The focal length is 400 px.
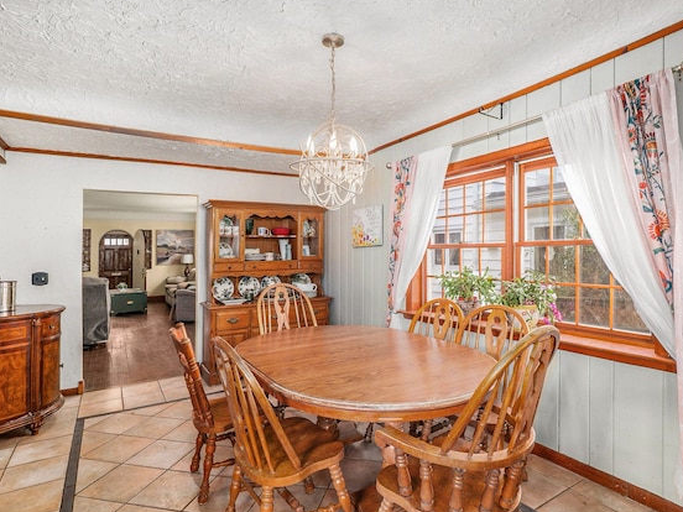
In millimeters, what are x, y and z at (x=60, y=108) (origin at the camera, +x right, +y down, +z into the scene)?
(-2126, -1119, 3097)

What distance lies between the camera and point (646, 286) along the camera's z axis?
6.33 ft

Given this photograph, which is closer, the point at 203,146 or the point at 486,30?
the point at 486,30

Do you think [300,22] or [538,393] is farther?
[300,22]

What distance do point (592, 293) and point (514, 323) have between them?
0.50m

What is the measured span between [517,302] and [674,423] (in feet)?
3.10

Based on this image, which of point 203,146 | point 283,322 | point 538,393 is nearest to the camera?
point 538,393

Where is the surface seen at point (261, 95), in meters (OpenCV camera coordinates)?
(-0.59, -1.20, 3.00)

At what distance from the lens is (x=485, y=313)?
116 inches

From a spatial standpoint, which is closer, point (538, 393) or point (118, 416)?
point (538, 393)

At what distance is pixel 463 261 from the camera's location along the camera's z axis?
3.29 meters

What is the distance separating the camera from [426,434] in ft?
7.12

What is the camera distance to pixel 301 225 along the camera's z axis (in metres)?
4.65

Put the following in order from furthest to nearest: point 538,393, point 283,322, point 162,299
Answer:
point 162,299, point 283,322, point 538,393

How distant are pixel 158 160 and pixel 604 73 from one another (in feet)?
12.9

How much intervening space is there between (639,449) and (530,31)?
2.28 meters

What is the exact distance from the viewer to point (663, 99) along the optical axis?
1.82 m

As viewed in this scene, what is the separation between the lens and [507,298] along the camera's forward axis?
2540 millimetres

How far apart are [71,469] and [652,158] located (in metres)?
3.69

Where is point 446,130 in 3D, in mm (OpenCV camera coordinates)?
(854, -1021, 3219)

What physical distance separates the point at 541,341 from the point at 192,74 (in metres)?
2.59

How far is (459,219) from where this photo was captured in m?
3.33

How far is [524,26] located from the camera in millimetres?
2054
